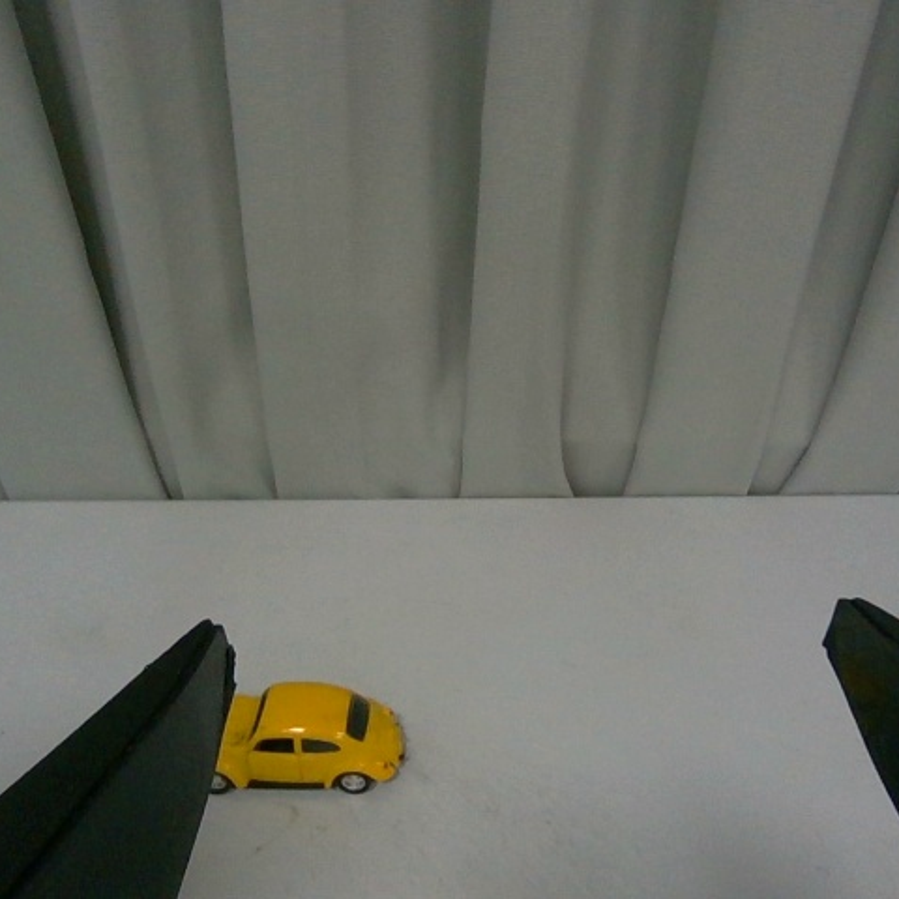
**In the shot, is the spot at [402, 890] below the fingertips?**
Yes.

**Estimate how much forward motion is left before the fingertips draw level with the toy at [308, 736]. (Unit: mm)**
167 mm.

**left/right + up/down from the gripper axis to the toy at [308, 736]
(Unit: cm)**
The alignment correction needed for the toy at [308, 736] in the gripper's frame is 7.1 cm to the left and 22.5 cm down.

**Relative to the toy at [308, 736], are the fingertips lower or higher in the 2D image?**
The fingertips are higher in the 2D image.

